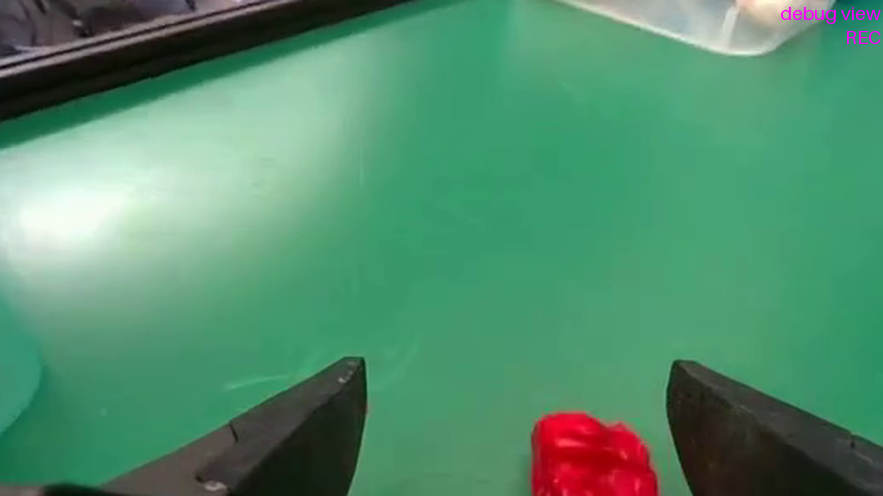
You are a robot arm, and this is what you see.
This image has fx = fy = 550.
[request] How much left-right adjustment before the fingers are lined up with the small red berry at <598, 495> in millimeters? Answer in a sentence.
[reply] My estimate is 18 mm right.
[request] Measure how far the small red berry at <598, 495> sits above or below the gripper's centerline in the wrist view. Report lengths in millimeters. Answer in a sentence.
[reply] You need 19 mm down.
